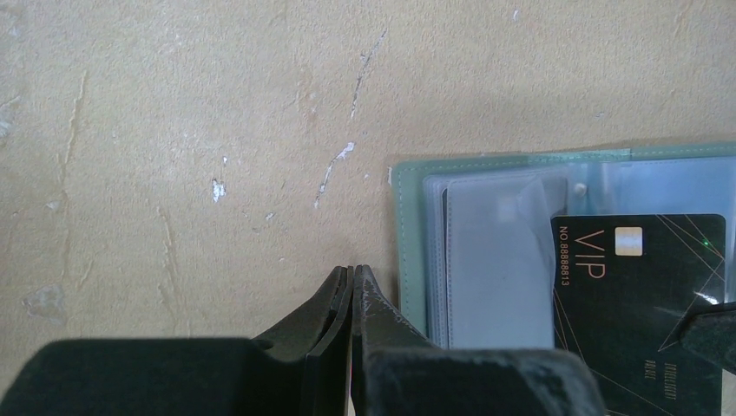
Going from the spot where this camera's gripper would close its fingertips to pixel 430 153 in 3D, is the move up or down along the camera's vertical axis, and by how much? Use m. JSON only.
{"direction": "up", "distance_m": 0.049}

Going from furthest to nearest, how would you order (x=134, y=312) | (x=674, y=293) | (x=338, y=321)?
1. (x=134, y=312)
2. (x=674, y=293)
3. (x=338, y=321)

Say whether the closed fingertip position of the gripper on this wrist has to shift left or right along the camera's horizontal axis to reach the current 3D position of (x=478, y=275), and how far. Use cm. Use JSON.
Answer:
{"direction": "right", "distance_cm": 5.0}

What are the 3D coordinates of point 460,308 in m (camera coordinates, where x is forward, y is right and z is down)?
(0.152, 0.035, 0.040)

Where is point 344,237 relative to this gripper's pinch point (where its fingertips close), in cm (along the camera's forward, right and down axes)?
(0.8, -0.5, -1.4)

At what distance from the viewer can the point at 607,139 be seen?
0.16 meters

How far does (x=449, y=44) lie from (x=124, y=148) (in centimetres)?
13.5

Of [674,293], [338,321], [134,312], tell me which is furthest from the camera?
[134,312]

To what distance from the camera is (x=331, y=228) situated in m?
0.16

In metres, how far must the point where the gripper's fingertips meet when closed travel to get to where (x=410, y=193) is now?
0.04

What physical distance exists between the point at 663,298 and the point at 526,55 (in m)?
0.11

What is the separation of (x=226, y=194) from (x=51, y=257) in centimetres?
7.5

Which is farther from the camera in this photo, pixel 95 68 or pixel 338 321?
pixel 95 68

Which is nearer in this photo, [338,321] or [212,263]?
[338,321]

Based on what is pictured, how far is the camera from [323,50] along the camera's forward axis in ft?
0.48

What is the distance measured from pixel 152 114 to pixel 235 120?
0.105 feet

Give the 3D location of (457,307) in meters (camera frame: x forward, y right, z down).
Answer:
(0.152, 0.034, 0.039)

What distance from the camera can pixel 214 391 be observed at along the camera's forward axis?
3.0cm

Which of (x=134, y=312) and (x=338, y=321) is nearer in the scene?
(x=338, y=321)

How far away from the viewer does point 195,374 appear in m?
0.03

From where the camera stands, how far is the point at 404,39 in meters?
0.15

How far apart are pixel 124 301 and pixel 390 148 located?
0.417 feet

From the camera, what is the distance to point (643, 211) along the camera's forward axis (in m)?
0.16

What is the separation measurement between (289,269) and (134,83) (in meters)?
0.09

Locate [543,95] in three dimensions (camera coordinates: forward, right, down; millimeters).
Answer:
(154, 71, -48)

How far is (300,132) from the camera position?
149 millimetres

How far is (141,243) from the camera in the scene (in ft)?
0.49
